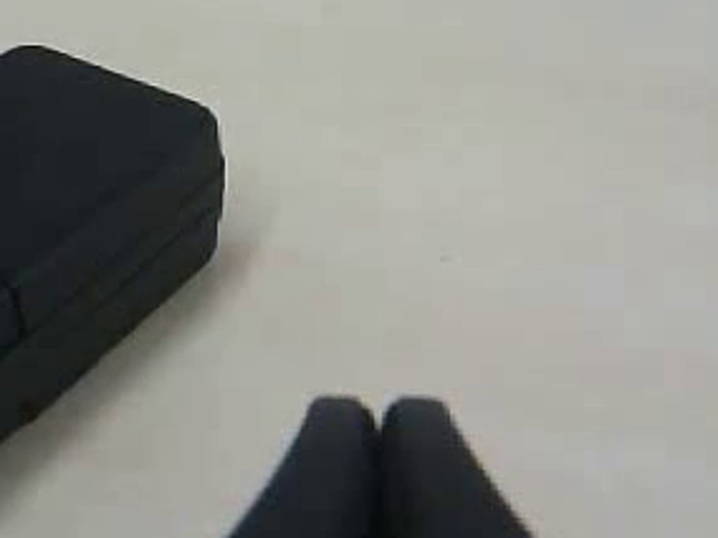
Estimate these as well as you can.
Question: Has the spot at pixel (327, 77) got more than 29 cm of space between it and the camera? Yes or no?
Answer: yes

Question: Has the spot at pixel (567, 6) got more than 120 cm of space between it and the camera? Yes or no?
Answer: no

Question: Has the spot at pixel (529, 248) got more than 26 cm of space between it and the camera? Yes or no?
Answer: yes

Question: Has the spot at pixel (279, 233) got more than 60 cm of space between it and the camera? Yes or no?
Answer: no

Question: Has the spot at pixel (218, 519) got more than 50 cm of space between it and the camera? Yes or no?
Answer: no

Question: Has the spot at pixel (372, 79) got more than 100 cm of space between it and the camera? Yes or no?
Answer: no

